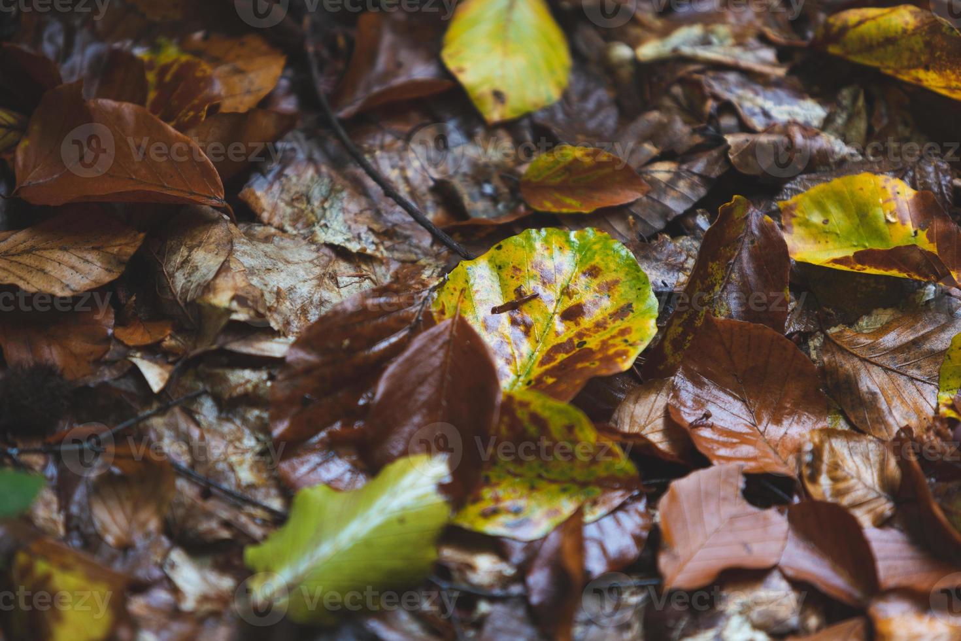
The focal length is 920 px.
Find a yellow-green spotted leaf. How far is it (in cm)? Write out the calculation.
Pixel: (554, 307)
Edges: (437, 296), (654, 319)
Size in the image = sqrt((654 - 437)^2 + (319 - 296)^2) = 218 px
True size ≈ 6.6 cm
Distance from the camera = focal length * true size / size in the image = 920 * 6.6 / 218 = 27.9 cm
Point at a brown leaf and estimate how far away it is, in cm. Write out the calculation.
Pixel: (339, 380)
Edges: (286, 481), (406, 270)
Size in the image = sqrt((406 - 286)^2 + (481 - 270)^2) = 243 px
True size ≈ 6.9 cm
Distance from the camera = focal length * true size / size in the image = 920 * 6.9 / 243 = 26.1 cm
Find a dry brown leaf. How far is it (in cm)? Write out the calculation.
Pixel: (714, 528)
Edges: (662, 542), (782, 515)
Size in the image = sqrt((782 - 662)^2 + (542 - 515)^2) = 123 px
True size ≈ 3.2 cm
Distance from the camera = focal length * true size / size in the image = 920 * 3.2 / 123 = 23.9 cm
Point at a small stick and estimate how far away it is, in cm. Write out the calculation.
Pixel: (370, 168)
Edges: (308, 18), (468, 258)
Size in the image = sqrt((468 - 308)^2 + (258 - 18)^2) = 288 px
True size ≈ 10.0 cm
Distance from the camera = focal length * true size / size in the image = 920 * 10.0 / 288 = 31.9 cm
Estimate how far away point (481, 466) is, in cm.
24.8
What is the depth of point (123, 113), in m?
0.289
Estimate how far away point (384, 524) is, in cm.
22.7
